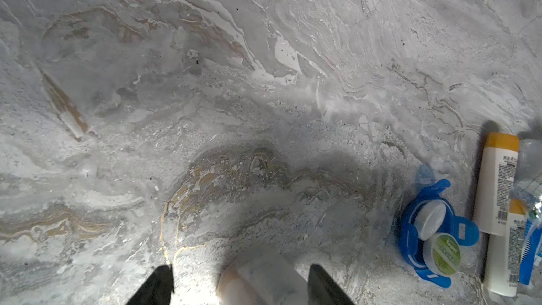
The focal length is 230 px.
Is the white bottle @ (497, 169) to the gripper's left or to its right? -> Right.
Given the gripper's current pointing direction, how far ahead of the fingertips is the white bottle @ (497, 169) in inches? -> 7.2 inches.
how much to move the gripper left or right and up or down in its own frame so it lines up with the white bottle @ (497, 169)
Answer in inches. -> 12.7 inches right; 2.5 inches down.
